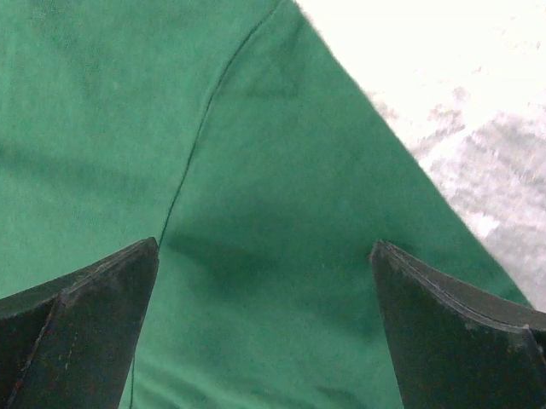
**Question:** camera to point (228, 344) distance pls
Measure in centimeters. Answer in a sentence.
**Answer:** Looking through the camera, point (228, 344) is about 17.2 cm away.

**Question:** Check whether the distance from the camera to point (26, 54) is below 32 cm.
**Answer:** yes

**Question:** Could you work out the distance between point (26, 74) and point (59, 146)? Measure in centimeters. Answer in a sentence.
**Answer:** Between point (26, 74) and point (59, 146), the distance is 3.2 cm.

